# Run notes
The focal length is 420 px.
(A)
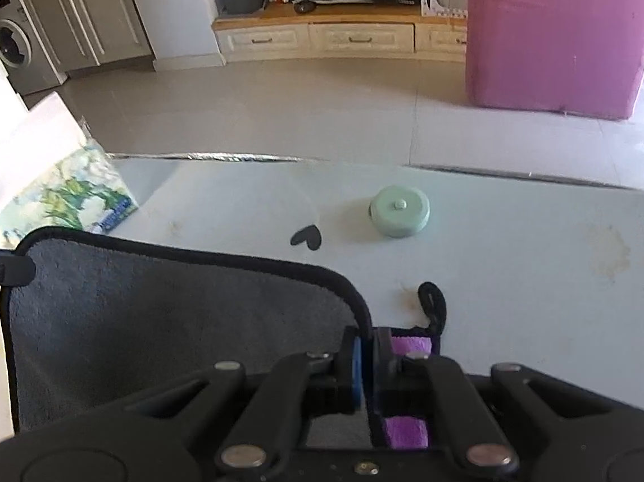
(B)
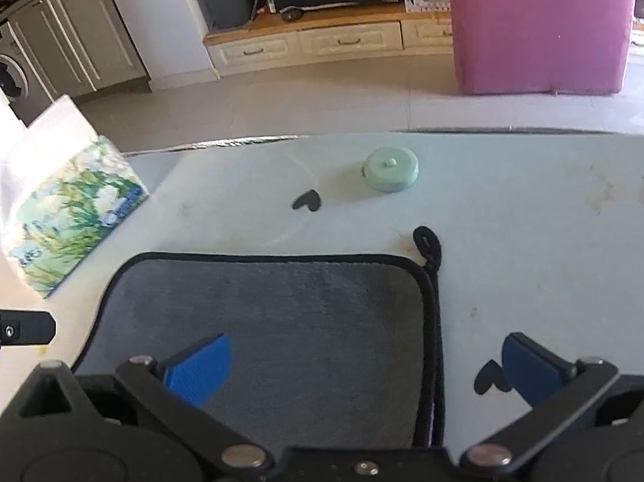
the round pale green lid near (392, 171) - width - 0.053 m.
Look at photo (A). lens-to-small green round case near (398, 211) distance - 0.350 m.
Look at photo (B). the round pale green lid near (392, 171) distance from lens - 0.374 m.
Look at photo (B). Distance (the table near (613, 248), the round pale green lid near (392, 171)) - 0.206 m.
